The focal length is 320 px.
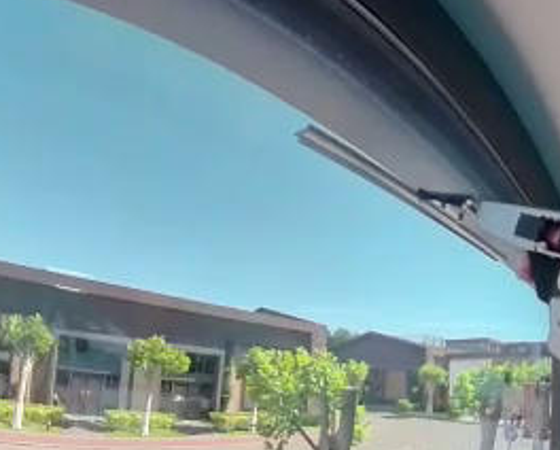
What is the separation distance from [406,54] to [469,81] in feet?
0.478

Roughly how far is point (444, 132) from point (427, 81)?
15.2 centimetres

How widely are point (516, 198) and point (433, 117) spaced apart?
0.395 m

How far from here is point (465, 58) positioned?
1.669 ft

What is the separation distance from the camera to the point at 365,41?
494 millimetres

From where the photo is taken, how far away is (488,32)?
0.468 meters

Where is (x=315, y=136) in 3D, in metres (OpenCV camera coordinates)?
(0.027, -0.071, 0.260)

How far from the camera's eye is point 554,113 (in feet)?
1.838

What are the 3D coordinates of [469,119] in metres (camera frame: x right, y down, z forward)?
(0.367, -0.225, 0.583)

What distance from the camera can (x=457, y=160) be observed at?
2.327 ft

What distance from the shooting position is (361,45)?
508 millimetres

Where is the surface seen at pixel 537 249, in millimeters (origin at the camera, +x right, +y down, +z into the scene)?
(190, 9, 196)

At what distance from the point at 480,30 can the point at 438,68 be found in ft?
0.335

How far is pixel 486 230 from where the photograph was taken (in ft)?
0.819

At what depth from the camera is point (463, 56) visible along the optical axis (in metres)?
0.507

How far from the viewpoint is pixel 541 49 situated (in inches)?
17.84
